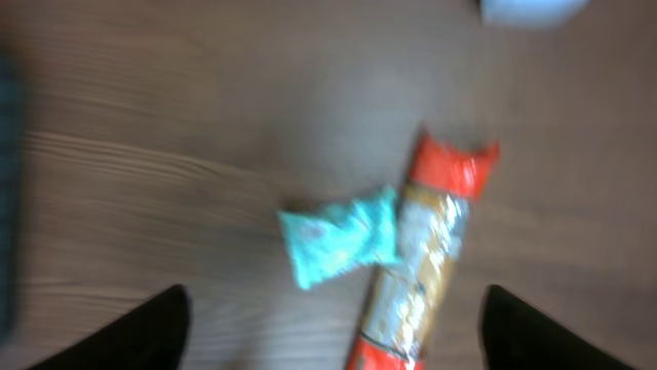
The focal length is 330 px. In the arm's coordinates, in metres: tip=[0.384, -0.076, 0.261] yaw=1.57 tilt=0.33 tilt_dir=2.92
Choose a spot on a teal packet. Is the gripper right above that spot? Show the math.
Teal packet: pixel (339, 237)
Going straight down, the gripper lands at: (311, 181)
Error right in the image: about 0.029 m
Error up in the image: about -0.056 m
Image right, in the arm's axes = (cos(yaw), sin(yaw)) = (cos(1.57), sin(1.57)) = (0.001, 1.000)
Image up, in the arm's axes = (-sin(yaw), cos(yaw)) = (-1.000, 0.001)
Move = error right * image right + error up * image up = 0.029 * (0.001, 1.000) + (-0.056) * (-1.000, 0.001) = (0.056, 0.029) m
Target = tip + move = (0.384, -0.076) + (0.056, 0.029) = (0.440, -0.047) m
Distance to move = sqrt(0.056^2 + 0.029^2) = 0.063 m
Lined up (within 0.02 m)? 0.063 >= 0.02, so no
